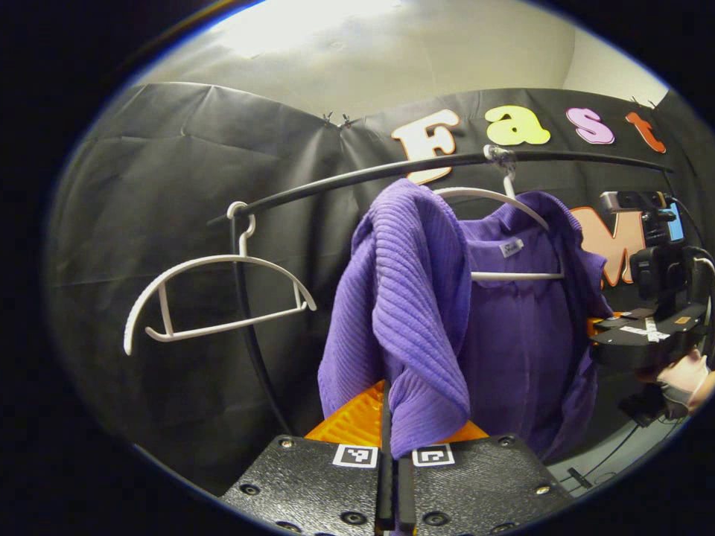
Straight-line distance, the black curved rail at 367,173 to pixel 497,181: 55.3 cm.
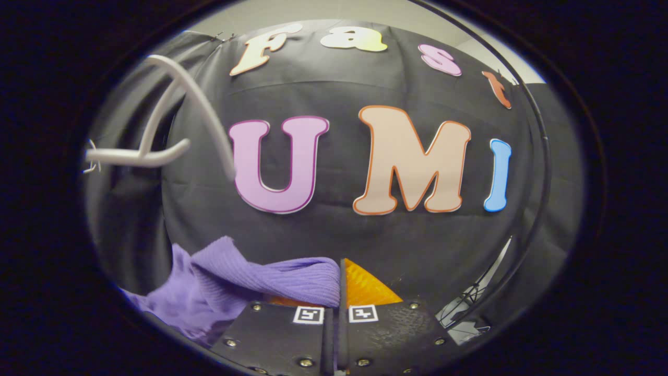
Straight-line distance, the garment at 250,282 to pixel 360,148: 37.7 cm.
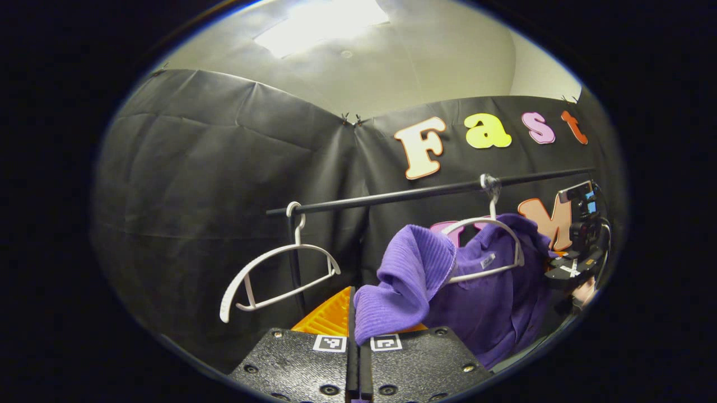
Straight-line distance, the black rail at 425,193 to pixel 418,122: 78.6 cm.
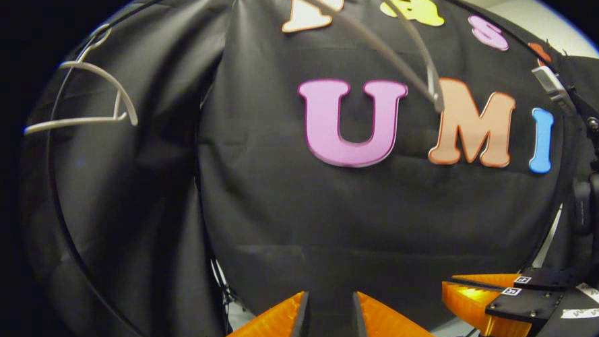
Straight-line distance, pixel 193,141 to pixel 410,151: 60.7 cm.
